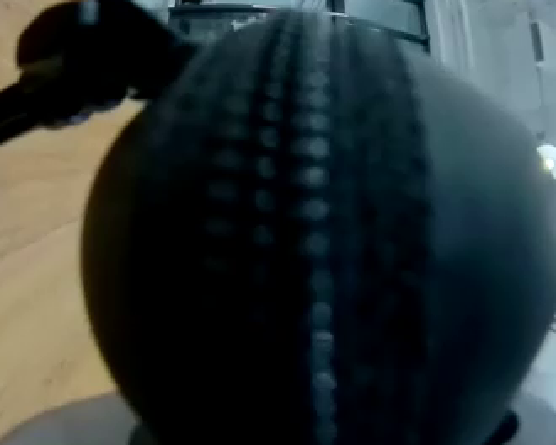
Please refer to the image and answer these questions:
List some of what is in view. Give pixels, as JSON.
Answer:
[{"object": "case", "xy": [322, 189]}]

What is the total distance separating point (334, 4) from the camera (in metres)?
3.230

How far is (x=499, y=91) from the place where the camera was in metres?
2.878

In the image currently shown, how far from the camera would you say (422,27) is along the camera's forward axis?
3499mm

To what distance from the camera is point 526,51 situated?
2.227 m

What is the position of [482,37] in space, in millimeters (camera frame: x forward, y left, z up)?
(2877, -3280, 3298)

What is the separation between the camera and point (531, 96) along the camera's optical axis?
236.5 cm

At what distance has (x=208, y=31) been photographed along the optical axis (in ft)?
10.347

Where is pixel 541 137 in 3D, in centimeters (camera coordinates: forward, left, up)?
(234.4, -372.5, 133.0)

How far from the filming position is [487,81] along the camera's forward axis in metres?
3.039

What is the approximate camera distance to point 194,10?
10.079 feet
